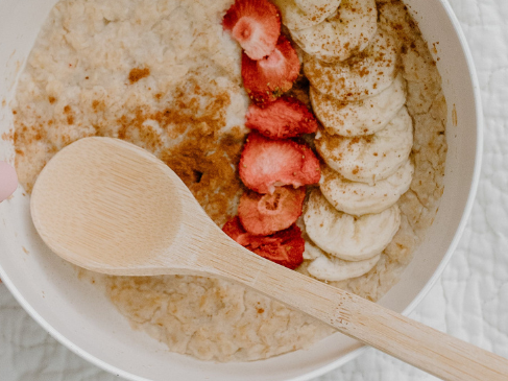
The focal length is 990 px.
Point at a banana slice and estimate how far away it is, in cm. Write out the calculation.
Location: (369, 150)
Edge pixels: (323, 161), (413, 139)
Apparent span = √((413 − 323)² + (161 − 139)²) = 93 px
Physical span ≈ 2.9 cm
Depth = focal length × physical span / apparent span = 990 × 2.9 / 93 = 30.9 cm
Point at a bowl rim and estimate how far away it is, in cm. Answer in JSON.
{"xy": [448, 248], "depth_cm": 28.1}
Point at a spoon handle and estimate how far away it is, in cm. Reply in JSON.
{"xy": [441, 354], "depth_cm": 26.7}
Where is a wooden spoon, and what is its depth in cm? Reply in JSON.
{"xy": [183, 238], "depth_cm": 29.6}
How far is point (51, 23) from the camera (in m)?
0.321
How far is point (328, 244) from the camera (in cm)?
31.2
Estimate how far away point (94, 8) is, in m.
0.319
